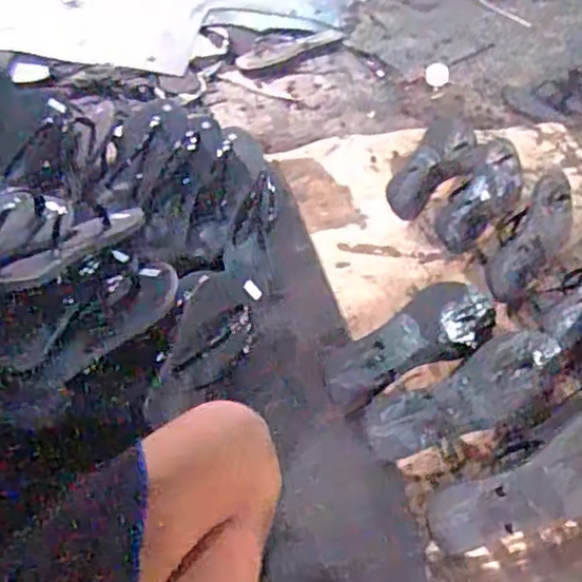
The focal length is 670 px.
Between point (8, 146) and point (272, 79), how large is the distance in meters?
0.574

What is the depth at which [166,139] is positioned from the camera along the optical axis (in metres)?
0.945

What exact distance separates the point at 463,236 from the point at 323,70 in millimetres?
546

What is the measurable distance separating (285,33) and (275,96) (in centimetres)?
21.4

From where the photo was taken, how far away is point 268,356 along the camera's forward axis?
769mm

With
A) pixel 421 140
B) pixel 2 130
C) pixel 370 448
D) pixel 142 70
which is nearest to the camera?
pixel 370 448

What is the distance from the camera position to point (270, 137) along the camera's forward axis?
120.2cm

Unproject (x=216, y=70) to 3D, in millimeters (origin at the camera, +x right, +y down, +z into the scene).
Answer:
(-145, -432, 1312)

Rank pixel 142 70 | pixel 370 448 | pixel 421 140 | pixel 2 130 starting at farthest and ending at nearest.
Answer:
pixel 142 70 > pixel 421 140 > pixel 2 130 > pixel 370 448

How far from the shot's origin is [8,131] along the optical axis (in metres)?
0.889

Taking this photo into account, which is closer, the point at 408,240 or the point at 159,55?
the point at 408,240

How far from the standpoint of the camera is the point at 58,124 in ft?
2.982

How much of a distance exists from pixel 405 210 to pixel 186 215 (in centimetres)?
33.5

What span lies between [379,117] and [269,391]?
66.1 centimetres

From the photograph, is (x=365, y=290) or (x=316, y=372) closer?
(x=316, y=372)

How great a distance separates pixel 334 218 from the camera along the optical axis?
1.016 meters

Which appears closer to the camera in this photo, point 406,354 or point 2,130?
point 406,354

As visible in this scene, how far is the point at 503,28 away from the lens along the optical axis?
4.381 feet

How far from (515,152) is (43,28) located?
36.05 inches

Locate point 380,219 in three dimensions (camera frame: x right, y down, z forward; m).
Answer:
(0.135, -0.108, 1.014)

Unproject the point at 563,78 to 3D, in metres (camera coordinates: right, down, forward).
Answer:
(0.515, -0.402, 1.254)

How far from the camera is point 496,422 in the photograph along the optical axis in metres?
0.733

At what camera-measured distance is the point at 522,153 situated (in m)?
1.066
